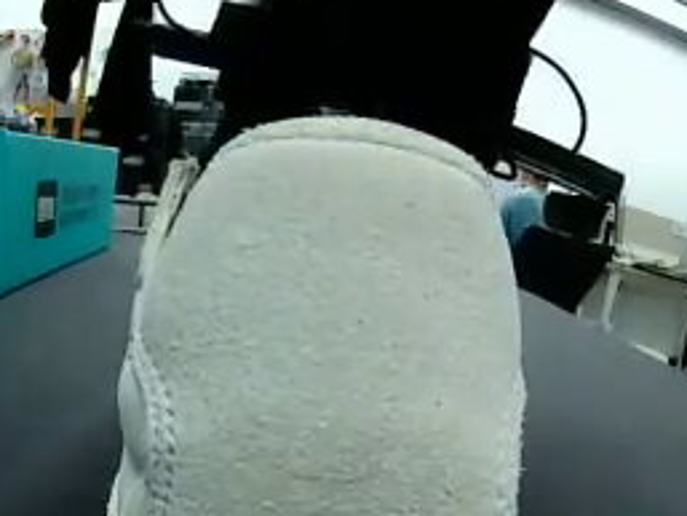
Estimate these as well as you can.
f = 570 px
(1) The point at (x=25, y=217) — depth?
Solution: about 44.9 centimeters
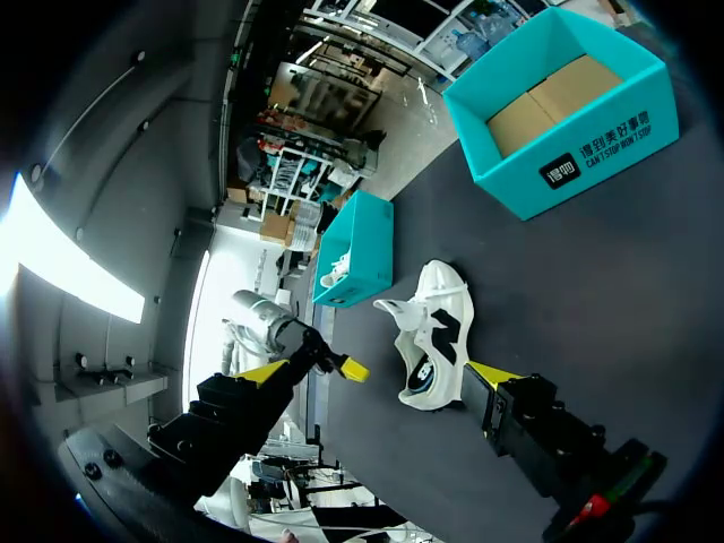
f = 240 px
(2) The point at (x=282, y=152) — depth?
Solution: about 291.3 centimeters
